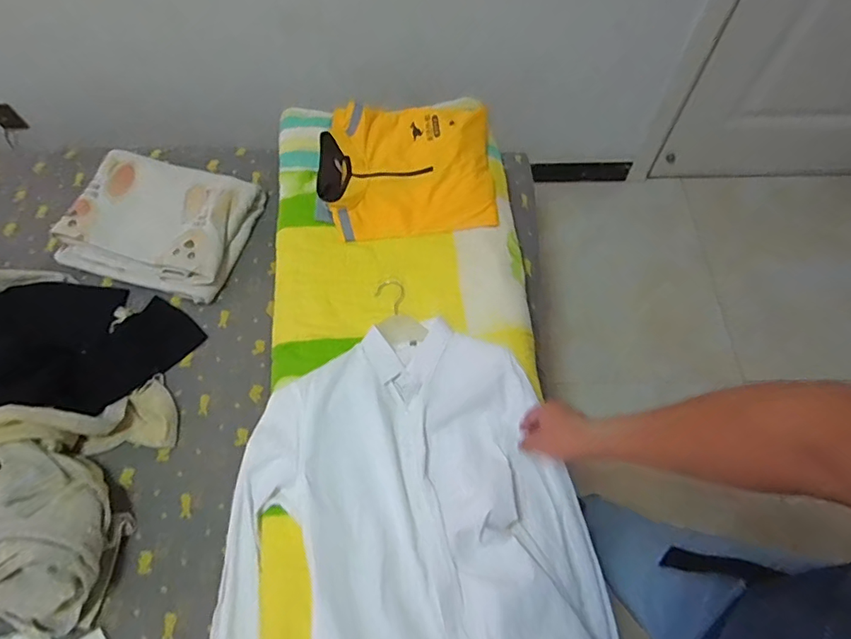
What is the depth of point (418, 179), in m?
1.047
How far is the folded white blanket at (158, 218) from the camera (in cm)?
110.0
